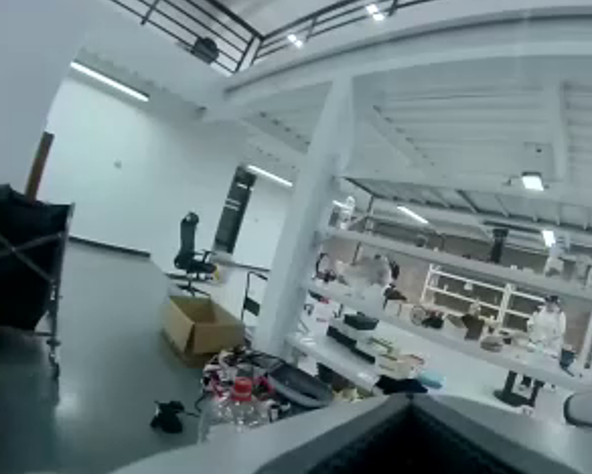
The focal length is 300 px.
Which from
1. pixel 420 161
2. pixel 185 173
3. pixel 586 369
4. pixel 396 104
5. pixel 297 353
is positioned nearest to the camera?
pixel 586 369

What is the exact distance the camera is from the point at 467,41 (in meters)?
1.52

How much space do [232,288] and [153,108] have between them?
3.39 meters

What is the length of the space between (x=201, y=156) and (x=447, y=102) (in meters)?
4.41

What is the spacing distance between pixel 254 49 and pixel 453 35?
12.345 ft

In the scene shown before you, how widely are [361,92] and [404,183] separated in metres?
1.02

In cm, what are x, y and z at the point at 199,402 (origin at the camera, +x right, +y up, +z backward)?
(-58.7, -91.2, -168.4)

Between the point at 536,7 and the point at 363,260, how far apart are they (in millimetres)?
2002

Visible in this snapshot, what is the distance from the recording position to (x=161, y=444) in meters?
1.26

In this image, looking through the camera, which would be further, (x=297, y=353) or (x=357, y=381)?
(x=297, y=353)

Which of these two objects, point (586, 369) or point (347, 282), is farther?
point (347, 282)

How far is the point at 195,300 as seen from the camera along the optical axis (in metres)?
2.69

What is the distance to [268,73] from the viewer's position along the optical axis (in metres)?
3.44

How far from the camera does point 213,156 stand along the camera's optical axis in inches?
227.59

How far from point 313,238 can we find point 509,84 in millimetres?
1944

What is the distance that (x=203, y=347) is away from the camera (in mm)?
2112

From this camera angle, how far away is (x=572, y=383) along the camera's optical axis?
0.86 metres

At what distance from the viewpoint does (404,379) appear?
166.9cm

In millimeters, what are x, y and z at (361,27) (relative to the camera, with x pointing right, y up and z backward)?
(430, 1736, -2224)

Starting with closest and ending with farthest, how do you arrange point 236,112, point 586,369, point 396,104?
point 586,369
point 396,104
point 236,112

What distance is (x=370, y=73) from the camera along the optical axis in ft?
7.07

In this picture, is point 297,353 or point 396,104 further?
point 396,104

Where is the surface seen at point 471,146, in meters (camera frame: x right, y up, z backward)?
(1.928, 1.071, -3.005)
